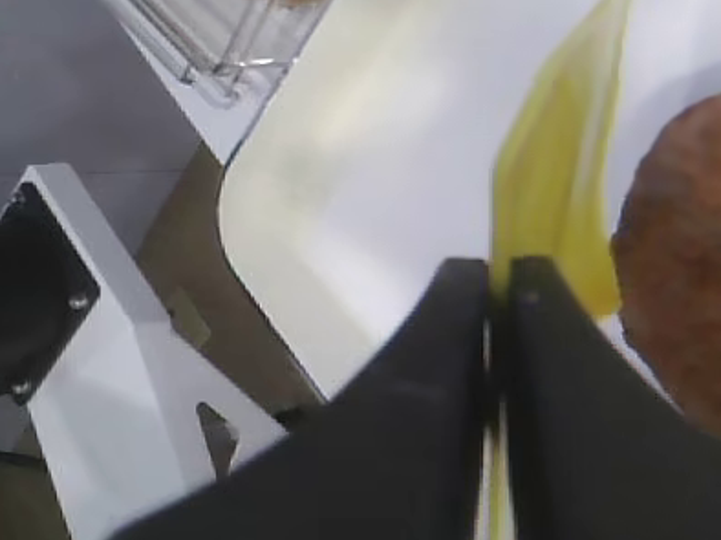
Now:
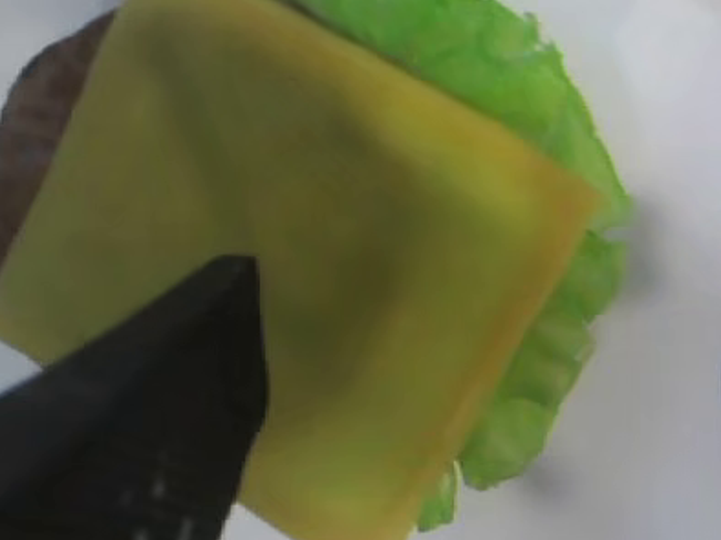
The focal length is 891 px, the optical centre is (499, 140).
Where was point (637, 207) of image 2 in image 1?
out of view
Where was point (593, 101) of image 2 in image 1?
out of view
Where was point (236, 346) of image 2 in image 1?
on the gripper
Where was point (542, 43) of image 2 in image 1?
out of view
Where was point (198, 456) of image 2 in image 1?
on the gripper
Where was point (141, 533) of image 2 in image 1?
on the gripper
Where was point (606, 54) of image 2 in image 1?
out of view
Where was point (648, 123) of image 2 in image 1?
out of view
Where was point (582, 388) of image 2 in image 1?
out of view
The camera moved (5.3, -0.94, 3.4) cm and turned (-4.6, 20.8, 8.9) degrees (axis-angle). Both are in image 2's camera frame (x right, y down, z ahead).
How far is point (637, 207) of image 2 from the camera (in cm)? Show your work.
Same point in image 1: out of view, so can't triangulate
Depth ≈ 19.1 cm
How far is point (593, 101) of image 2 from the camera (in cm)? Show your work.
Same point in image 1: out of view, so can't triangulate
Depth ≈ 19.0 cm
